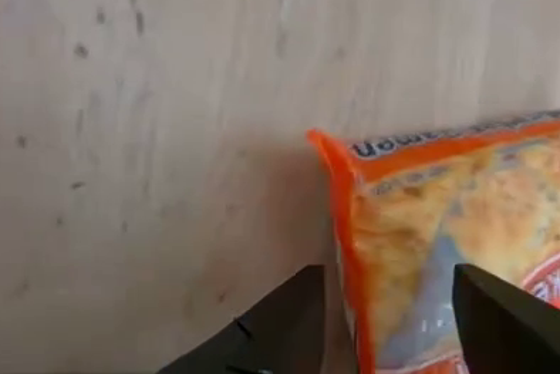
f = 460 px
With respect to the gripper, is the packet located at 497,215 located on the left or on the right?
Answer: Right
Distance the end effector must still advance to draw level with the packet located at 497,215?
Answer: 0.019 metres
